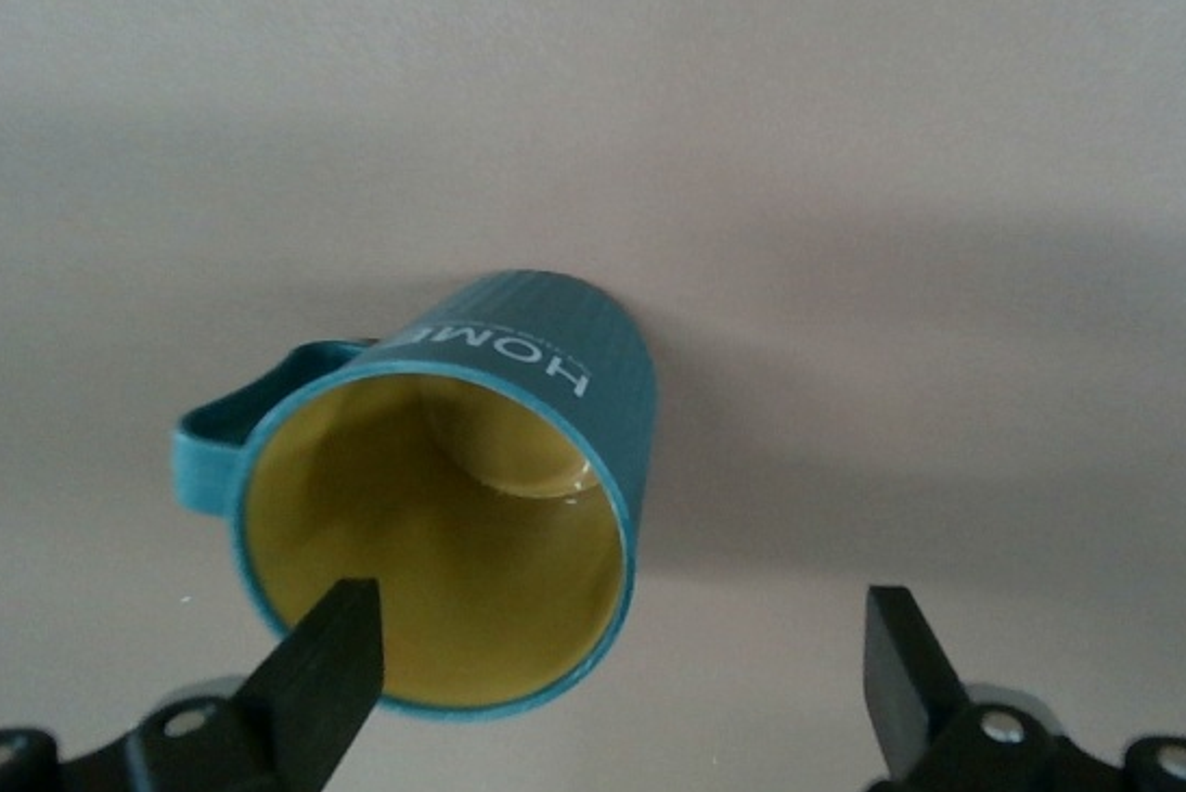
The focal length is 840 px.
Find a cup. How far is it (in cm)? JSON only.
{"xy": [456, 458], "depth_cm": 26.8}
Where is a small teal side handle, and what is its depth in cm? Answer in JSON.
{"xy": [211, 435], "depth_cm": 19.1}
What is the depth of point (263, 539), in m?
0.181
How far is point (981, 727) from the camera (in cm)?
10.4
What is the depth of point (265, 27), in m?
0.239
